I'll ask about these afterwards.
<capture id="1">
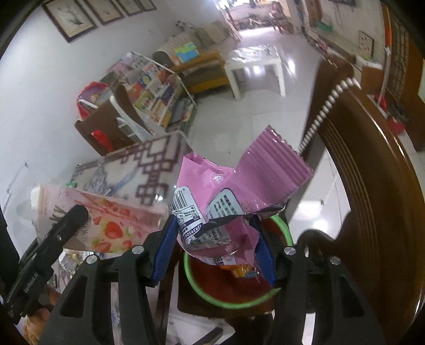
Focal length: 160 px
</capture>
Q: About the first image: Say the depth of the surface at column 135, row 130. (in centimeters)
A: 51 cm
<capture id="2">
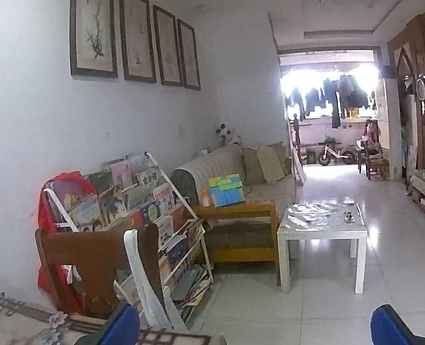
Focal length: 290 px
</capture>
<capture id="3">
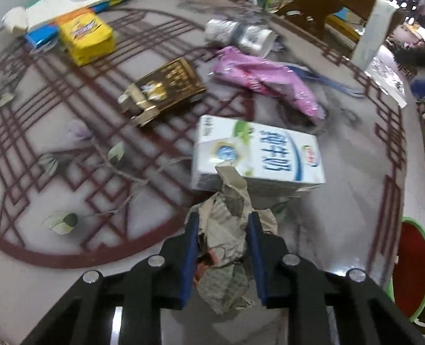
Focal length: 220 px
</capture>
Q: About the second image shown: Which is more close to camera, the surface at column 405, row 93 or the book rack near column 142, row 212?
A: the book rack near column 142, row 212
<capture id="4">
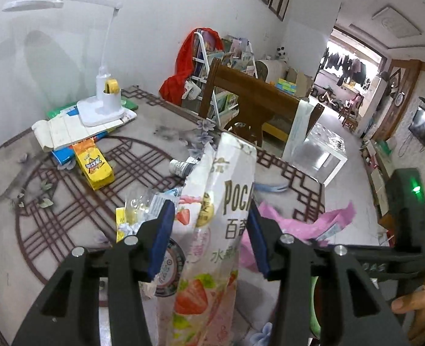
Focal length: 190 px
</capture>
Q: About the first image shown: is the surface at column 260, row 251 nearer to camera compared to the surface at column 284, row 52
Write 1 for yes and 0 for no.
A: 1
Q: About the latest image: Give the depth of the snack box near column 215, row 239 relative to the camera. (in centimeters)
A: 9 cm
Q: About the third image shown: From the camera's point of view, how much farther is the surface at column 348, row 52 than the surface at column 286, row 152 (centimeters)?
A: 117 cm
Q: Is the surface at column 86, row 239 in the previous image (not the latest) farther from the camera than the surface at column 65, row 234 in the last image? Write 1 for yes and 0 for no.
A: 0
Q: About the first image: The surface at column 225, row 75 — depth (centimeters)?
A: 146 cm
